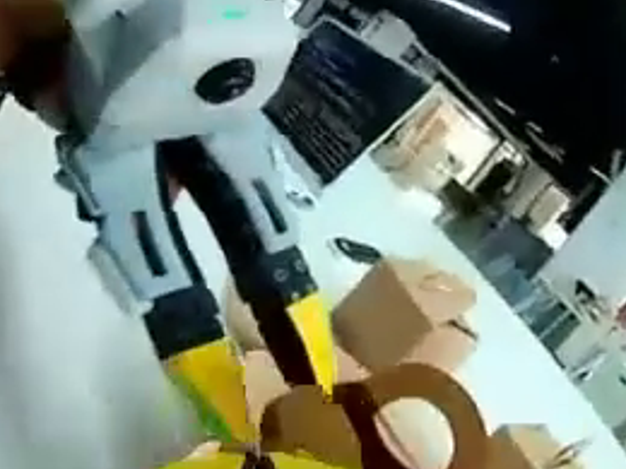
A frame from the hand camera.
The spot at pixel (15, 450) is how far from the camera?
0.199 m
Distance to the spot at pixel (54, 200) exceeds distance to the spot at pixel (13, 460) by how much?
0.187 m
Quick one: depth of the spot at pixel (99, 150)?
0.170 m
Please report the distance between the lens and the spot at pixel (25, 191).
0.352 m
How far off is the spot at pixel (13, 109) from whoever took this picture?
0.408 m
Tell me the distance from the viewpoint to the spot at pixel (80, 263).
0.359 m
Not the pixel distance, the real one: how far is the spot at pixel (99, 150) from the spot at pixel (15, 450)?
0.156 m
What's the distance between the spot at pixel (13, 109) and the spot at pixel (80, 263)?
0.182 m
